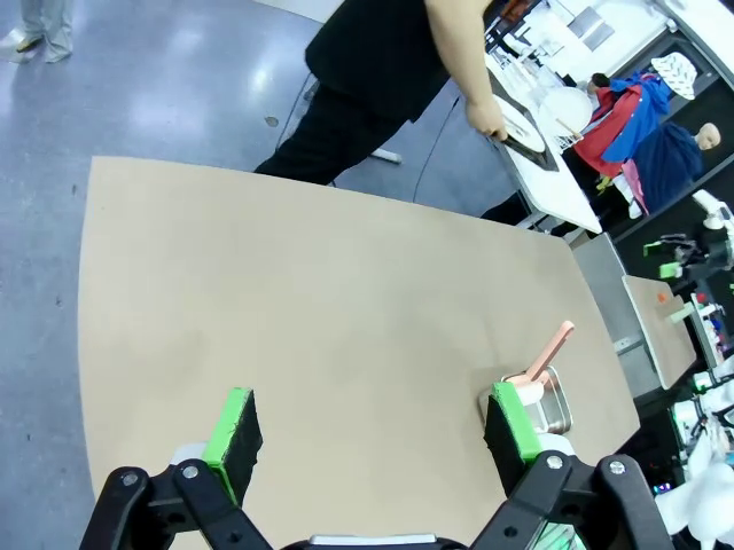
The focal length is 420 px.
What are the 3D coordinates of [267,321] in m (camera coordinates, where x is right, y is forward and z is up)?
(-0.113, 0.468, -0.046)

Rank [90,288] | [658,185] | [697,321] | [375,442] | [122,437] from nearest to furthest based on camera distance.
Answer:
[122,437]
[90,288]
[375,442]
[658,185]
[697,321]

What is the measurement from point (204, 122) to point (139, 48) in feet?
2.032

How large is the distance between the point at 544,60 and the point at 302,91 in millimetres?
2781

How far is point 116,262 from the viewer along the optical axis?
0.390 meters

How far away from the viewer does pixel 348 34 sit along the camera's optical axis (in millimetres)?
737

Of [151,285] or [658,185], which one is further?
[658,185]

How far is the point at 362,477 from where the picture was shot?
0.437 metres

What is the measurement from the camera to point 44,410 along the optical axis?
83.2 cm

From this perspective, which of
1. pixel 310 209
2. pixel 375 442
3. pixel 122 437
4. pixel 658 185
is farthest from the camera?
pixel 658 185

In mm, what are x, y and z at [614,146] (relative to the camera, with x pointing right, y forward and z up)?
(1214, 1709, 662)

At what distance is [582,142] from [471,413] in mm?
1787

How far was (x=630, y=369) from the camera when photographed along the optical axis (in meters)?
1.765

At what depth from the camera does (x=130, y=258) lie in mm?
402

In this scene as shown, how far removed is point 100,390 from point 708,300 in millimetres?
4830

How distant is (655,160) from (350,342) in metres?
2.783

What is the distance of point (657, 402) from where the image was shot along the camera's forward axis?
160.2 cm

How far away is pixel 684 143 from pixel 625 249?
2.646 metres

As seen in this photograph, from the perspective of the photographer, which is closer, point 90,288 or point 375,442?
point 90,288

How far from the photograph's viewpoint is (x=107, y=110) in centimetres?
138.1

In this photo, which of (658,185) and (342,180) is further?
(658,185)

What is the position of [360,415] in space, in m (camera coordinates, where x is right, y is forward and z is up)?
(-0.006, 0.478, -0.159)

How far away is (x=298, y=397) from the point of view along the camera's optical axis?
0.444 metres
